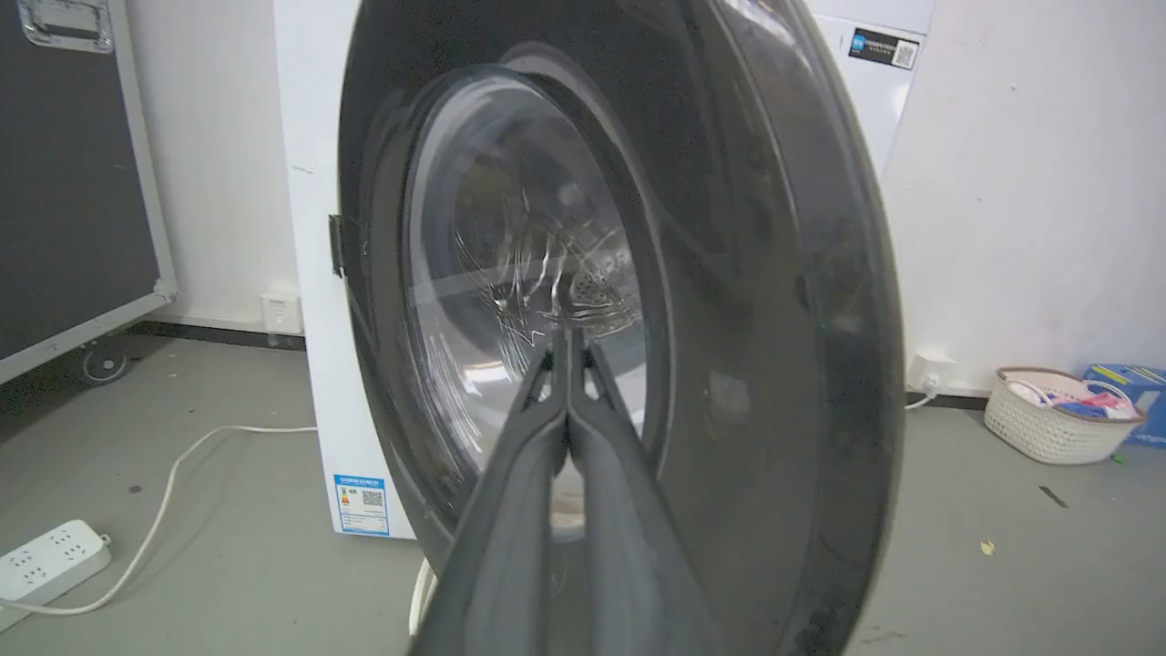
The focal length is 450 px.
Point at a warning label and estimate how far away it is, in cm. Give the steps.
Pixel: (358, 490)
Opposite edges: (339, 507), (385, 503)
Span in pixels = sqrt((385 - 339)^2 + (507 - 503)^2) = 46 px
True span: about 6.7 cm
Distance from the camera = focal length * true span / span in pixels = 450 * 6.7 / 46 = 65.5 cm
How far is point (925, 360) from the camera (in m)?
1.114
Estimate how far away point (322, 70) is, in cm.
40.7
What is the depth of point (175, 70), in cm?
89.0
